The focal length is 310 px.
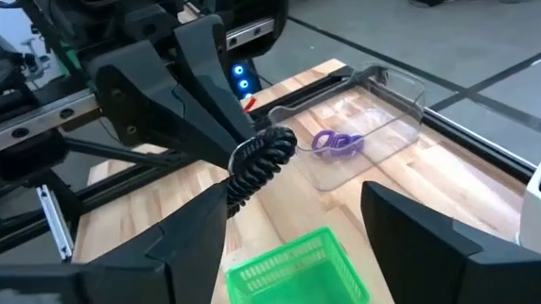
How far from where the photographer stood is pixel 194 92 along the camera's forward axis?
0.500ft

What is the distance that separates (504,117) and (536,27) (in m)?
1.212

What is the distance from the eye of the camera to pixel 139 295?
0.047 metres

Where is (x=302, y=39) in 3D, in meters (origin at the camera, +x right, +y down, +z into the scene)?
(0.368, -1.311, 3.536)

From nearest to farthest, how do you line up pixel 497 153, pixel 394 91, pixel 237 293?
1. pixel 237 293
2. pixel 497 153
3. pixel 394 91

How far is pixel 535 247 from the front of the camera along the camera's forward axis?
12.57 inches

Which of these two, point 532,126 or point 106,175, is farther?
point 532,126

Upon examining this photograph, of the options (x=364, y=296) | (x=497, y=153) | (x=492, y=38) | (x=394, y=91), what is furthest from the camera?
(x=492, y=38)

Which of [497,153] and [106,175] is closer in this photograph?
[497,153]

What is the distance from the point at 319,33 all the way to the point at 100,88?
372.1cm

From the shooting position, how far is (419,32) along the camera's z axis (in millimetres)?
2848

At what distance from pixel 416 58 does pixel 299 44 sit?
134.9cm

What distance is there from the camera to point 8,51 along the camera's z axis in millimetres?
1581

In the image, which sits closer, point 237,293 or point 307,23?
point 237,293

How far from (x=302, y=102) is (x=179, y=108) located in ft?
2.118

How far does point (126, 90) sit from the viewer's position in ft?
0.456

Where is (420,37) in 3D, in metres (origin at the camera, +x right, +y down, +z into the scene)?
(1.375, -1.054, 2.777)

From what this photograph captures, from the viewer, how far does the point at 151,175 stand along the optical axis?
2.310 ft

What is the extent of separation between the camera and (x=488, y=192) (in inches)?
17.66

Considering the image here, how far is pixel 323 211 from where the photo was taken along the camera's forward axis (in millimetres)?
507

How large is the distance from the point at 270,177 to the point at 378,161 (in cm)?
47.0

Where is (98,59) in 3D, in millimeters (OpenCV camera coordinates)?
(-74, -40, 131)

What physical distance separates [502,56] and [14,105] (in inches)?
111.12
